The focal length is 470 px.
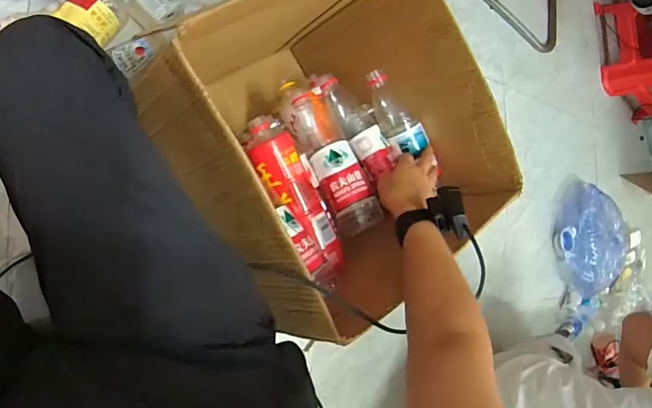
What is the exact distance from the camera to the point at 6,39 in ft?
1.025

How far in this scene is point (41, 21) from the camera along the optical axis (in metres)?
0.327

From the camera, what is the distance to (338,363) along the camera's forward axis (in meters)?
0.974

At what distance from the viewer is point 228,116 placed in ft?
2.713

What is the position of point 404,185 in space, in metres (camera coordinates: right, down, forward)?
(0.102, -0.024, 0.599)

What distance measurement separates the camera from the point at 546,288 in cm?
138.5

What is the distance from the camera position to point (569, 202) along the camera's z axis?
1.429 meters

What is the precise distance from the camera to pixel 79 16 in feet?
2.066

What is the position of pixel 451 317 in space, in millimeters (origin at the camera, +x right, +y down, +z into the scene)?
(116, 96, 403)

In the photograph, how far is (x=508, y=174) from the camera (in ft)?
2.142

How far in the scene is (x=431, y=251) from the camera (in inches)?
19.55

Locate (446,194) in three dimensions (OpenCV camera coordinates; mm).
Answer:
(146, -12, 555)
